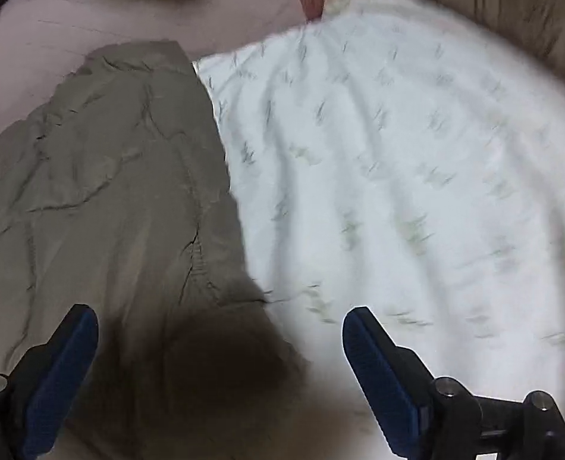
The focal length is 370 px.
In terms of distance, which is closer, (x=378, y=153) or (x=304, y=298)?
(x=304, y=298)

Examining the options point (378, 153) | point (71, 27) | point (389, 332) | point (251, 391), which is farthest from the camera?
point (71, 27)

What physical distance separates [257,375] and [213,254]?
0.06 m

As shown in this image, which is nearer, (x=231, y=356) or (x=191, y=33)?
(x=231, y=356)

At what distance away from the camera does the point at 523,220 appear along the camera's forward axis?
0.678ft

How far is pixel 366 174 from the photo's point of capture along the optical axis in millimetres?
259

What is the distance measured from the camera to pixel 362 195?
0.823ft

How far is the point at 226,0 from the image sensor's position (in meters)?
0.38

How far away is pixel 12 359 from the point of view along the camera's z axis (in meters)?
0.14

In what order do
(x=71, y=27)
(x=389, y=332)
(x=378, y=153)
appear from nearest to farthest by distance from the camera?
(x=389, y=332)
(x=378, y=153)
(x=71, y=27)

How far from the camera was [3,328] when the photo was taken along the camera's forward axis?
14.9 cm

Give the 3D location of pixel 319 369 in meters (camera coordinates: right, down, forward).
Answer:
(0.023, 0.078, 0.197)

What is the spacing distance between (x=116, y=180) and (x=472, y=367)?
8.68 inches

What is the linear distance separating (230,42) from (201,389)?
0.41 metres

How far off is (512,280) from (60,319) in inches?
9.86

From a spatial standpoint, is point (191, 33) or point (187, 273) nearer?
point (187, 273)

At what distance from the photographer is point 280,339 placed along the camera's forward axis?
0.15 metres

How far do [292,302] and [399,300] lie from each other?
0.07 m

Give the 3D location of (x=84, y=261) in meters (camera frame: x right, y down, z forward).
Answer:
(-0.098, 0.017, 0.164)

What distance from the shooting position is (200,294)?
144 mm

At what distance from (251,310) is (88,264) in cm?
8.5

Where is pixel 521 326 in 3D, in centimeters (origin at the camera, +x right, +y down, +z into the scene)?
(14.0, 5.6, 17.3)

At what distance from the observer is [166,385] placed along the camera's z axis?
0.13 m
